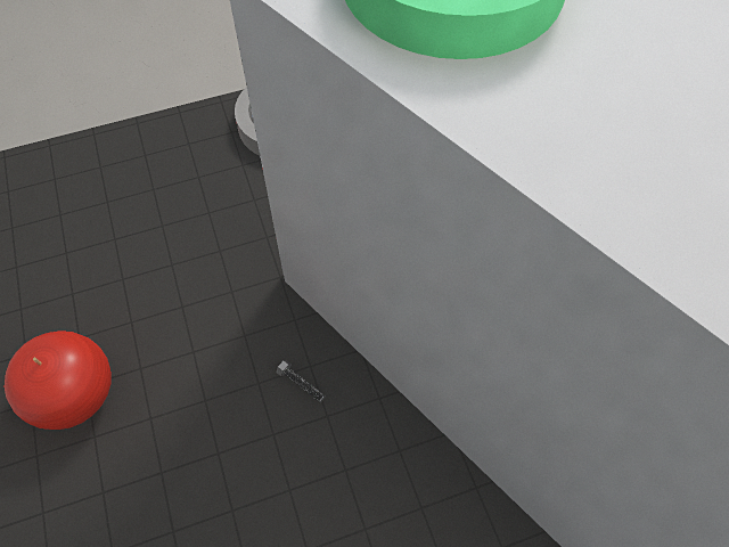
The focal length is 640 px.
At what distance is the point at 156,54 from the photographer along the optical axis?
1.663 metres

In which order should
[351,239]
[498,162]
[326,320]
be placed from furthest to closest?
[326,320] > [351,239] > [498,162]

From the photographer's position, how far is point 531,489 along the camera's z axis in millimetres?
470

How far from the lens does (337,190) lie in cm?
38.8

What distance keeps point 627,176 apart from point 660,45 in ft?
0.269

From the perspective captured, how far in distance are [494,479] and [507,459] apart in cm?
5.9

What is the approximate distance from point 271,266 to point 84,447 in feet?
0.753

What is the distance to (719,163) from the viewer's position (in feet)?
0.873

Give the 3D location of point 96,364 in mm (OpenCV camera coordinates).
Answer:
(-218, 73, 509)

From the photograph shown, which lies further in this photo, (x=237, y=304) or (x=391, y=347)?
(x=237, y=304)

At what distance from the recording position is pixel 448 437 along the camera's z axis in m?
0.539

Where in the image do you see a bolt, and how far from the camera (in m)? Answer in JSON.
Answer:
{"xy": [299, 380], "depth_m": 0.553}

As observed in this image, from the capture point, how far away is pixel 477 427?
47.1cm

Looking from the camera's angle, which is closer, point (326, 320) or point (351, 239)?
point (351, 239)

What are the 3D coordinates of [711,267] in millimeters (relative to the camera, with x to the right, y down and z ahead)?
(130, -2, 242)

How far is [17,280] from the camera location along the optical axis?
1.987ft

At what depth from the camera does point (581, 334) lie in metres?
0.291

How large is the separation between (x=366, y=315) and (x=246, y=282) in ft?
0.536
